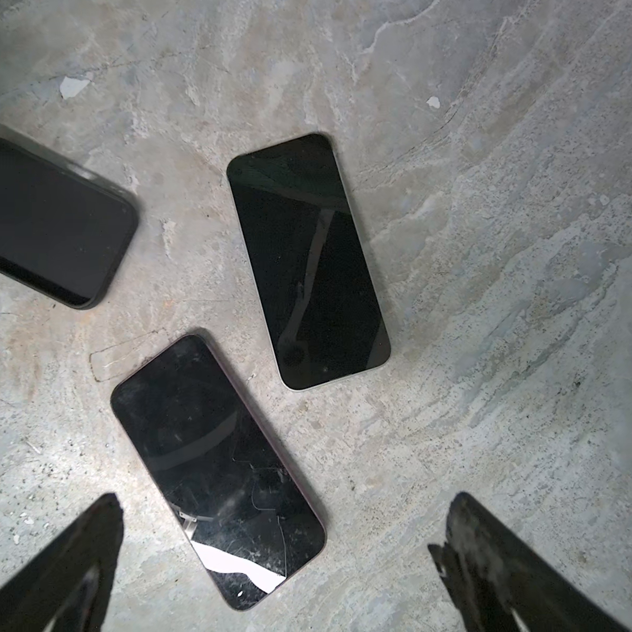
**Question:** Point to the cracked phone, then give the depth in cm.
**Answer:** 216,471, 22 cm

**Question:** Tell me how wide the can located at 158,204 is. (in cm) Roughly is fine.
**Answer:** Not in this picture

